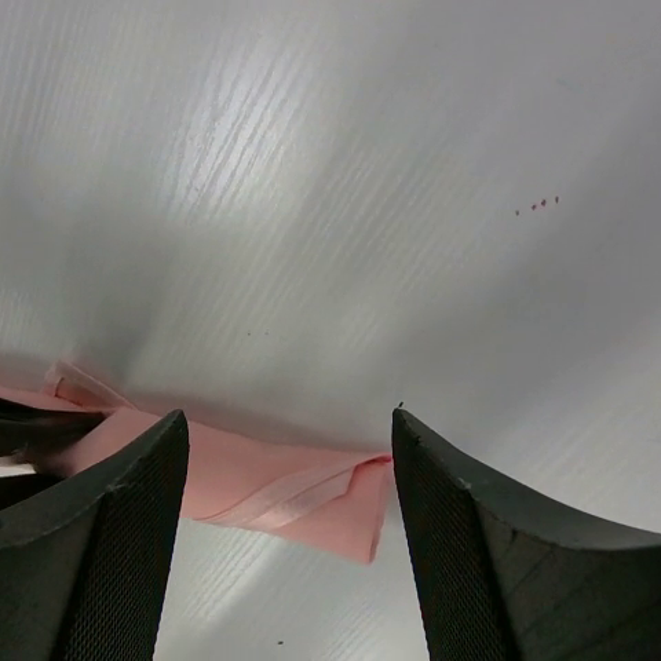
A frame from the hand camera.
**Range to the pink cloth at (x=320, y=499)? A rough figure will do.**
0.23 m

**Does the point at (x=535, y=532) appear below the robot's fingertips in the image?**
yes

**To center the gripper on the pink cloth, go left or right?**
right

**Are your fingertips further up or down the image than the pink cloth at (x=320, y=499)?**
up

